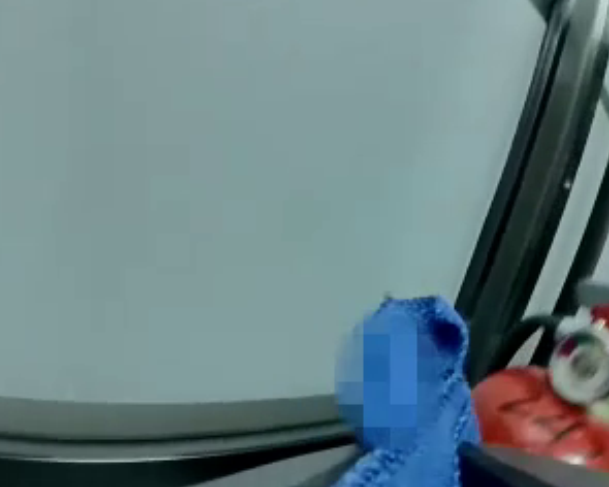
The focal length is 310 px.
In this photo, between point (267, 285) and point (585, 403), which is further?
point (267, 285)

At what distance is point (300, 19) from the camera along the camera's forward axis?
0.855 ft

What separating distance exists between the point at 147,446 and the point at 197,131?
0.31m

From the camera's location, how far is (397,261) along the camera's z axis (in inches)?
13.92

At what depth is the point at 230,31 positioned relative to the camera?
249 millimetres

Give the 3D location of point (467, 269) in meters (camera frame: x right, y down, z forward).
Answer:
(0.222, 0.032, 0.390)

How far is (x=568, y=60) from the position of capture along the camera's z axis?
0.964 ft

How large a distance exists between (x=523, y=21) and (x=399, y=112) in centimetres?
25.2

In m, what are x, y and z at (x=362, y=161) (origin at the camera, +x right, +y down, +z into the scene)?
(0.054, -0.082, 0.312)

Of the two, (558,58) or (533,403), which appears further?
(558,58)

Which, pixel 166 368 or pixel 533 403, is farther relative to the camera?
pixel 166 368

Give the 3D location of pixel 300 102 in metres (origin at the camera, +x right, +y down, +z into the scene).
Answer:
(-0.008, -0.125, 0.280)

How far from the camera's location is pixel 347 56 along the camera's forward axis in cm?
28.0

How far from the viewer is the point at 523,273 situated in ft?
1.02

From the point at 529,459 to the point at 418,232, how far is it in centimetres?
30.6

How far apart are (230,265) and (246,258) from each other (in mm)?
16

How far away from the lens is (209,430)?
1.071ft

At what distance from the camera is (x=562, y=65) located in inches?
11.89

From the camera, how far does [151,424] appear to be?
30.3 cm

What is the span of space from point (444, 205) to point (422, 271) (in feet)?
0.29

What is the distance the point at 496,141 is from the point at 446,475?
40.7cm
